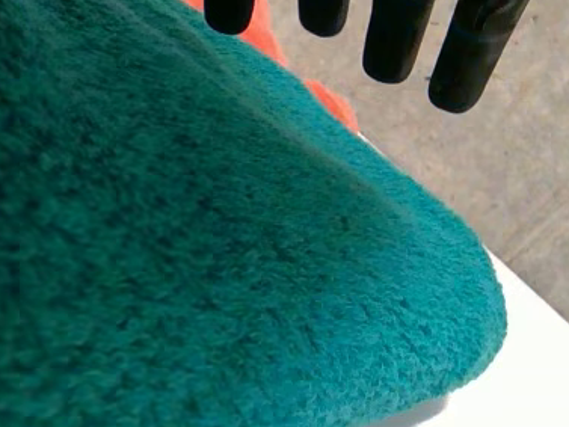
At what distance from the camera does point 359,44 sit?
0.790 meters

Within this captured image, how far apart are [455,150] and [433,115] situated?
50 millimetres

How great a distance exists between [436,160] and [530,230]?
0.129 metres

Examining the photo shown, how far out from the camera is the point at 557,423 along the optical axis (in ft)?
0.953

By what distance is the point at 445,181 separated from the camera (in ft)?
2.334

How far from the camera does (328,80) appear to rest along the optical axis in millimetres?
809

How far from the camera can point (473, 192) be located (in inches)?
27.31

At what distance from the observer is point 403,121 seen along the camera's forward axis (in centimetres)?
74.7

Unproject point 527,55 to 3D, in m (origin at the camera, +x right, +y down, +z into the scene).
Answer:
(0.258, -0.169, 0.682)

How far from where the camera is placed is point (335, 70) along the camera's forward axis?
80.4 cm

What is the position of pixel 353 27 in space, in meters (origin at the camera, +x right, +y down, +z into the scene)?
(0.087, -0.239, 0.796)

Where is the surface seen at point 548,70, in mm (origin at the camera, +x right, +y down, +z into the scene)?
(274, -150, 669)

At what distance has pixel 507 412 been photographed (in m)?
0.255

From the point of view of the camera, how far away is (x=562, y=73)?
0.662 meters
